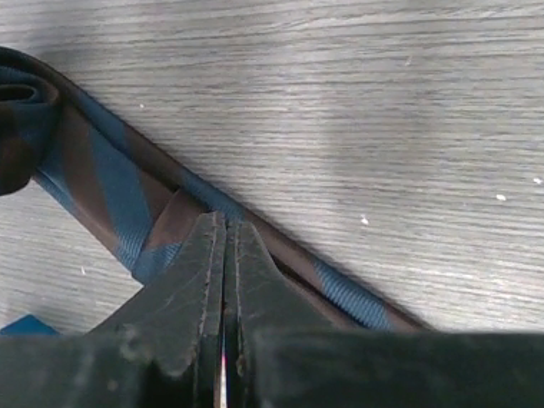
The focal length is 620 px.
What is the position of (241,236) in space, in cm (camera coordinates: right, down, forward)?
(-0.7, 0.7, 13.1)

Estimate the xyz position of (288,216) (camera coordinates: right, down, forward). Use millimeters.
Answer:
(6, 4, 230)

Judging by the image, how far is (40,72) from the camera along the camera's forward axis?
0.25m

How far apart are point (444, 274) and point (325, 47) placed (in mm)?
85

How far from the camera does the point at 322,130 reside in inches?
8.51

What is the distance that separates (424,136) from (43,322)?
0.21 m

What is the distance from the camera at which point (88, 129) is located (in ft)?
0.81

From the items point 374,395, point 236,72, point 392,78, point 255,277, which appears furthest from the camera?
point 236,72

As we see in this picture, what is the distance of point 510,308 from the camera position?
0.20 metres

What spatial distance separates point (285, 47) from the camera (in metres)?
0.21

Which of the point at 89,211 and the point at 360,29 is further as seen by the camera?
the point at 89,211

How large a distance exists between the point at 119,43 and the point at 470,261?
0.15 metres

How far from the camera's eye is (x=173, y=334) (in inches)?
3.21

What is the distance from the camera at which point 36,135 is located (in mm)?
234

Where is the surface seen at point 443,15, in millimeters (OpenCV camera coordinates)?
(52, -58, 190)

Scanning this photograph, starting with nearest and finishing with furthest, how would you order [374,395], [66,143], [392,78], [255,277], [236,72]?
1. [374,395]
2. [255,277]
3. [392,78]
4. [236,72]
5. [66,143]

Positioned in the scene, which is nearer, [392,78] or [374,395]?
[374,395]

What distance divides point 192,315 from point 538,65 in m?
0.14

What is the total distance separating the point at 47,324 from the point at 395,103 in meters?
0.20

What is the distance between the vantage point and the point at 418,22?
0.19 m

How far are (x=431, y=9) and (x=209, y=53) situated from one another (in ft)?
0.27

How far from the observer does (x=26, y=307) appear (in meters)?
0.30

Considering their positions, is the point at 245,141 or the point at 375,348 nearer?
the point at 375,348
